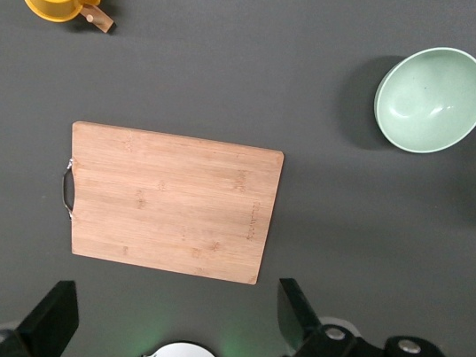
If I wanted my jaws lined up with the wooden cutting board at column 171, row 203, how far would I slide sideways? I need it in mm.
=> The sideways correction needed to align the end effector with the wooden cutting board at column 171, row 203 is 37 mm left.
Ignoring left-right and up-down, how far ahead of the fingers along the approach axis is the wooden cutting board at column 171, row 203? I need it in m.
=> Measured along the approach axis, the fingertips are short of the wooden cutting board at column 171, row 203 by 0.399 m.
